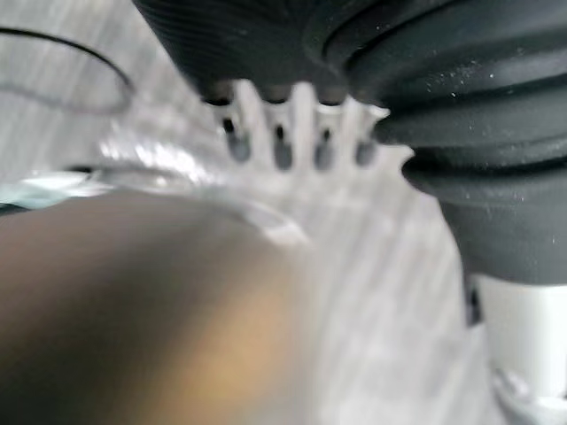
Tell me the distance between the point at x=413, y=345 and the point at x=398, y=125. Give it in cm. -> The point at x=413, y=345 and the point at x=398, y=125 are 72.6 cm apart.
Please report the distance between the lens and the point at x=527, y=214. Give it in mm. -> Seen from the camera, the point at x=527, y=214 lies at a depth of 60 mm.
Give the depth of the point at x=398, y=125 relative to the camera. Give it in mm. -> The point at x=398, y=125 sits 66 mm from the camera.
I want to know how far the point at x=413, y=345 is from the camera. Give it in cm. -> The point at x=413, y=345 appears at a camera distance of 65.5 cm.
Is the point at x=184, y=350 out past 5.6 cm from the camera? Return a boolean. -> true
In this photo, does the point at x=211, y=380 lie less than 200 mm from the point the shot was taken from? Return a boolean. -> true
